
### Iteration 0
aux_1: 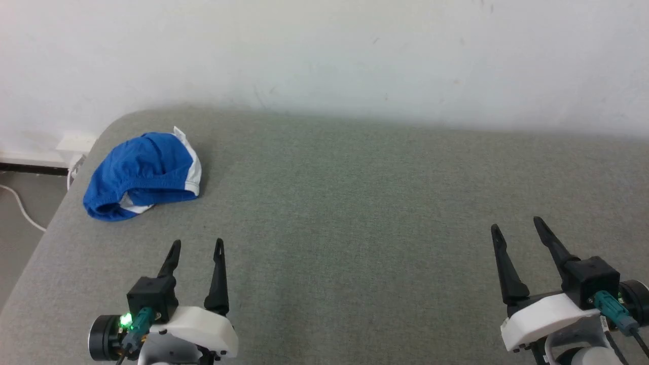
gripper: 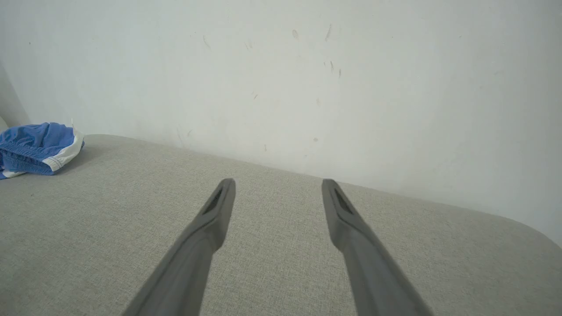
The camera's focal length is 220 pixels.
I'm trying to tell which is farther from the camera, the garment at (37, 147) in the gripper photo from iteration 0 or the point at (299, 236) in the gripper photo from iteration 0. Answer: Of the garment at (37, 147) in the gripper photo from iteration 0 and the point at (299, 236) in the gripper photo from iteration 0, the more distant from the viewpoint is the garment at (37, 147) in the gripper photo from iteration 0.

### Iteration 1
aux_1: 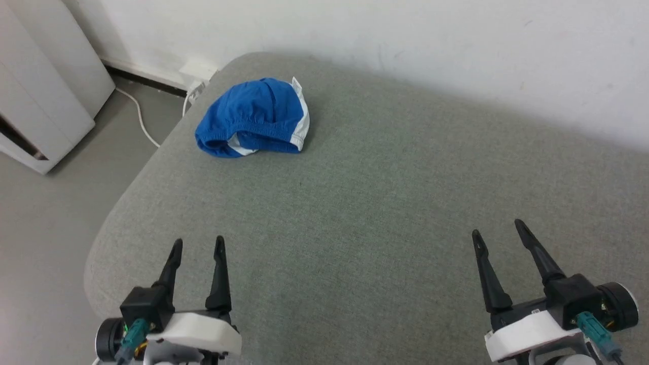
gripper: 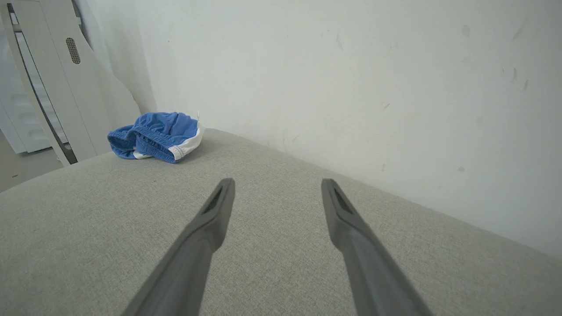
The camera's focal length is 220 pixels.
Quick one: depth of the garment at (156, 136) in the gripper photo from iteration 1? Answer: The camera is separated from the garment at (156, 136) in the gripper photo from iteration 1 by 391 mm.
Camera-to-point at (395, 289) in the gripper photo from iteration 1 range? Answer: Looking through the camera, the point at (395, 289) in the gripper photo from iteration 1 is about 55 mm away.
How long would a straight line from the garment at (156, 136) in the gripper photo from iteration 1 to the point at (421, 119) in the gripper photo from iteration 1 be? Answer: A straight line from the garment at (156, 136) in the gripper photo from iteration 1 to the point at (421, 119) in the gripper photo from iteration 1 would be 482 mm long.
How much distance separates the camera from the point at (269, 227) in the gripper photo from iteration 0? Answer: The z-distance from the camera to the point at (269, 227) in the gripper photo from iteration 0 is 296 mm.
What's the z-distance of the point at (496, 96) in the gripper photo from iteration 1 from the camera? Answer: The camera's distance to the point at (496, 96) in the gripper photo from iteration 1 comes out to 310 mm.
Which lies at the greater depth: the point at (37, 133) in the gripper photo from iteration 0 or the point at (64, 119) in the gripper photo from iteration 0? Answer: From the camera's viewpoint, the farther of the point at (37, 133) in the gripper photo from iteration 0 and the point at (64, 119) in the gripper photo from iteration 0 is the point at (64, 119) in the gripper photo from iteration 0.
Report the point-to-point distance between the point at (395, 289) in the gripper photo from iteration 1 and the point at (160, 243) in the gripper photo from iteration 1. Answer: The real-world distance between the point at (395, 289) in the gripper photo from iteration 1 and the point at (160, 243) in the gripper photo from iteration 1 is approximately 249 mm.
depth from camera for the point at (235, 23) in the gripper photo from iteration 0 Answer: The distance from the camera to the point at (235, 23) in the gripper photo from iteration 0 is 443 mm.
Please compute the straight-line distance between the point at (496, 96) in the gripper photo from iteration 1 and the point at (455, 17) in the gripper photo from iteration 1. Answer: Going straight from the point at (496, 96) in the gripper photo from iteration 1 to the point at (455, 17) in the gripper photo from iteration 1 covers 135 mm.
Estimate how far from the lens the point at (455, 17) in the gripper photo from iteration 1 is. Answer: From where the picture was taken, the point at (455, 17) in the gripper photo from iteration 1 is about 307 mm away.
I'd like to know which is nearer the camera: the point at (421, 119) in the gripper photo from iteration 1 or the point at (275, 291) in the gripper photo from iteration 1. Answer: Comparing the point at (421, 119) in the gripper photo from iteration 1 with the point at (275, 291) in the gripper photo from iteration 1, the nearer to the camera is the point at (275, 291) in the gripper photo from iteration 1.
